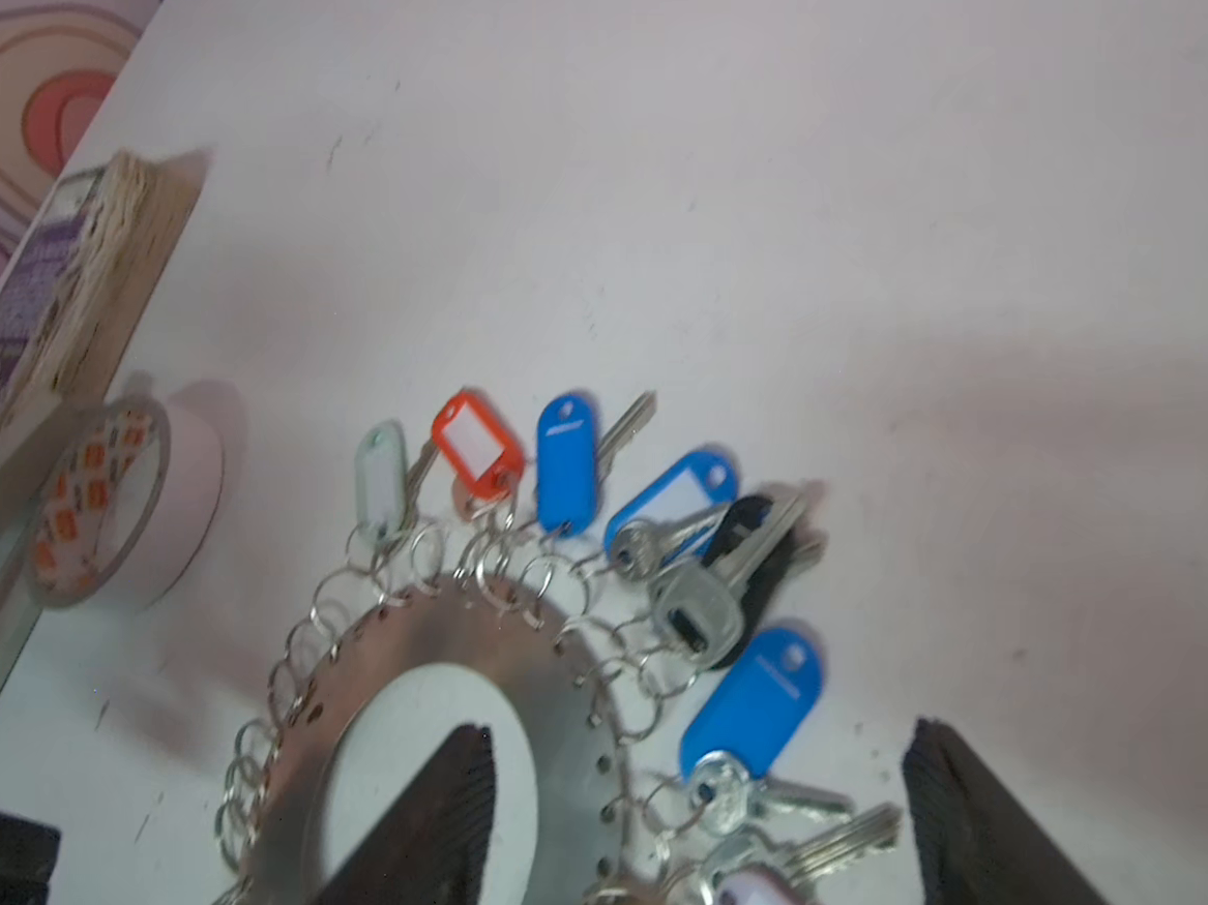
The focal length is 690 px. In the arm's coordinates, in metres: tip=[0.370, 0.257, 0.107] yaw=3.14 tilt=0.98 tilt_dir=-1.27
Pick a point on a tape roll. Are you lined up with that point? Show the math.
Tape roll: pixel (168, 453)
Going straight down, the gripper lands at: (845, 741)
Error right in the image: about -0.273 m
Error up in the image: about 0.104 m
Image right, in the arm's axes = (cos(yaw), sin(yaw)) = (cos(3.14), sin(3.14)) = (-1.000, 0.002)
Image up, in the arm's axes = (-sin(yaw), cos(yaw)) = (-0.002, -1.000)
Move = error right * image right + error up * image up = -0.273 * (-1.000, 0.002) + 0.104 * (-0.002, -1.000) = (0.273, -0.105) m
New position = tip + move = (0.370, 0.257) + (0.273, -0.105) = (0.643, 0.152) m
Distance to move = sqrt(0.273^2 + (-0.105)^2) = 0.292 m
Lined up (within 0.02 m)? 0.292 >= 0.02, so no
